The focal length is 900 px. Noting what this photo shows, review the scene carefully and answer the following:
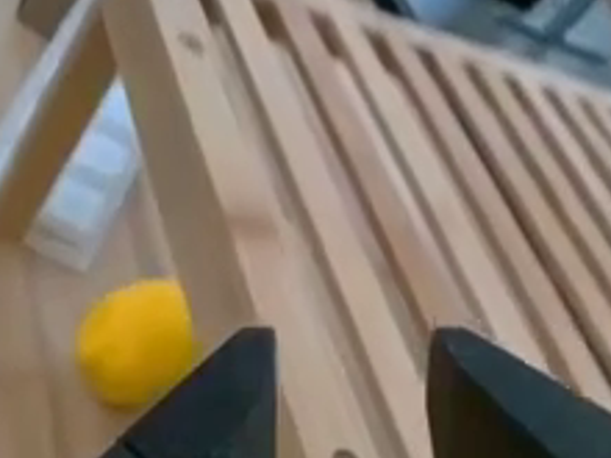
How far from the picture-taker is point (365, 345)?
232 millimetres

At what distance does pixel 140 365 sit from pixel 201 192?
0.459 feet

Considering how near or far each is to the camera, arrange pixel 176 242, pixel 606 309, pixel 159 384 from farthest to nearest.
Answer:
pixel 159 384
pixel 606 309
pixel 176 242

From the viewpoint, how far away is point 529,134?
0.378 m

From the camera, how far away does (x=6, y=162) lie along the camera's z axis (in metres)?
0.397

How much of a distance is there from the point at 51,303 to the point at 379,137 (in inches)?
6.96

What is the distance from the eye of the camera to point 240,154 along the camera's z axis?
25.5cm

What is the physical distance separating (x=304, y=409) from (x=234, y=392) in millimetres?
126

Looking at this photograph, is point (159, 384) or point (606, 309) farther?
point (159, 384)

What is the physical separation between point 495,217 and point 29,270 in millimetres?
213

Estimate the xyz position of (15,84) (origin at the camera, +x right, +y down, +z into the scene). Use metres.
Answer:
(-0.157, -0.078, 0.481)

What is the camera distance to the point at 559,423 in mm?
79

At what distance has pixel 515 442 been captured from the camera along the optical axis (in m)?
0.082

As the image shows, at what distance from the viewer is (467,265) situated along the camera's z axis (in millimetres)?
286

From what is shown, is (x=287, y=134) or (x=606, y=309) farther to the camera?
(x=606, y=309)

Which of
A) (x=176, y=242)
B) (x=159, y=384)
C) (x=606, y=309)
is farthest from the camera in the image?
(x=159, y=384)

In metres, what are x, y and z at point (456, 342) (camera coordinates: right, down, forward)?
(0.017, 0.013, 0.102)

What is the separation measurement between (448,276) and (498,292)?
18 millimetres

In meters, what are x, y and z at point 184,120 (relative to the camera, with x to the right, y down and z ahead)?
(-0.035, -0.031, 0.257)

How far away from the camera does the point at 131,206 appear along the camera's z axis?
46.9 cm

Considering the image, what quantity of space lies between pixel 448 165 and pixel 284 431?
0.151 meters

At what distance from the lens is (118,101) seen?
446mm
